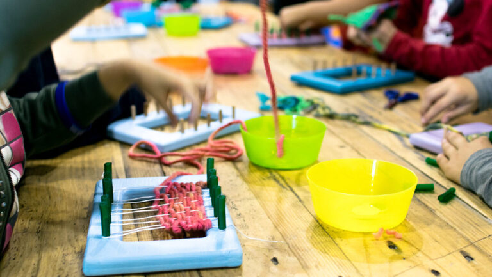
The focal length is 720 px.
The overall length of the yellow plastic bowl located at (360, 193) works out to 12.9 cm.
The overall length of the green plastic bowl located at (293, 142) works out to 11.7 cm.
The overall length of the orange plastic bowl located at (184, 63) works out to 11.2 cm.
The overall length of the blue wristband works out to 7.6 cm.
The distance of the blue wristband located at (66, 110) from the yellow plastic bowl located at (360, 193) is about 43.9 cm.
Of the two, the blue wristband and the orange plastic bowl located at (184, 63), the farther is the orange plastic bowl.
